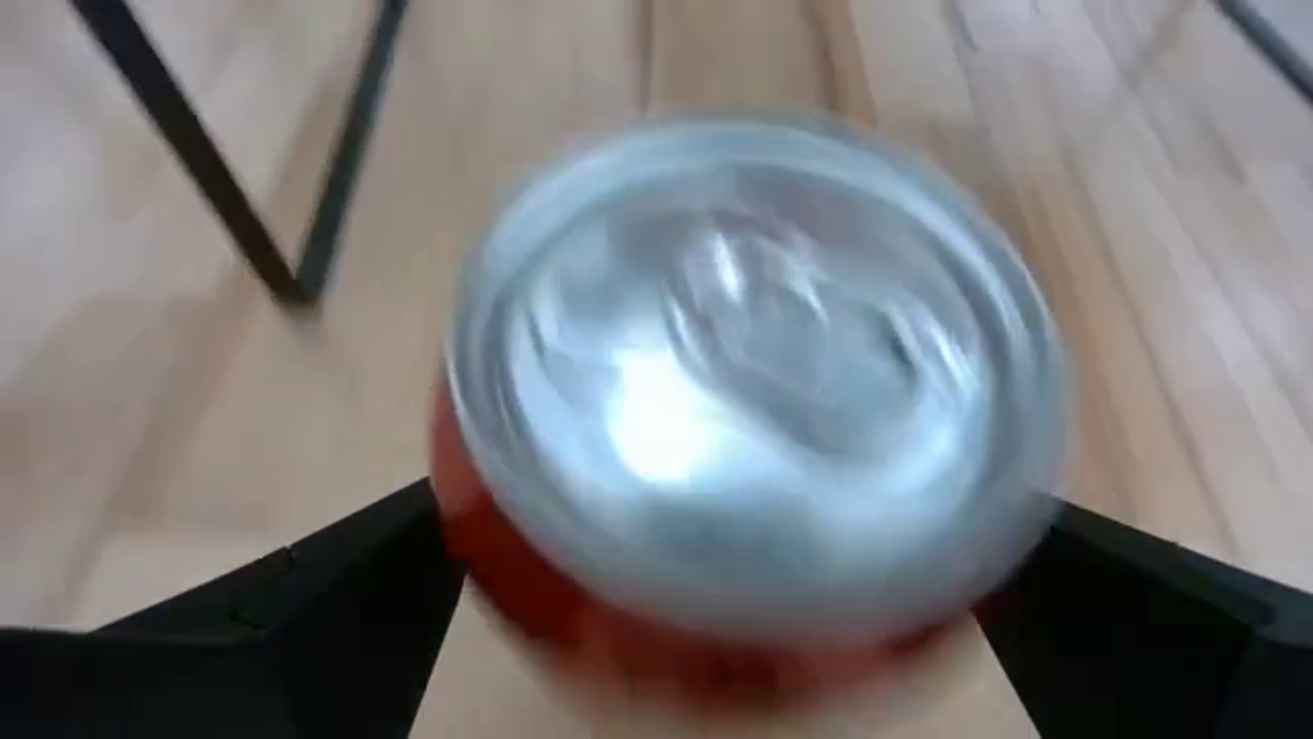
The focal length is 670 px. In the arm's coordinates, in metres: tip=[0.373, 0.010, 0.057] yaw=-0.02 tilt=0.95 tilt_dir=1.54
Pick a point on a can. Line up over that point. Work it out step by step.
Can: at (749, 413)
Where the gripper would land: (716, 484)
Offset right in the image ~ 0.000 m
Offset up in the image ~ -0.007 m (measured in the arm's xy plane; from this camera angle, the point appears above the landing spot)
Image right, in the arm's axes = (cos(yaw), sin(yaw)) = (cos(-0.02), sin(-0.02)) = (1.000, -0.020)
Image up, in the arm's axes = (-sin(yaw), cos(yaw)) = (0.020, 1.000)
Move = offset right * image right + offset up * image up = 0.000 * (1.000, -0.020) + (-0.007) * (0.020, 1.000) = (0.000, -0.007) m
New position = tip + move = (0.373, 0.010) + (0.000, -0.007) = (0.373, 0.003) m
Length of the move = sqrt(0.000**2 + (-0.007)**2) = 0.007 m
Lined up before the move (within 0.02 m)? 0.007 < 0.02, so yes
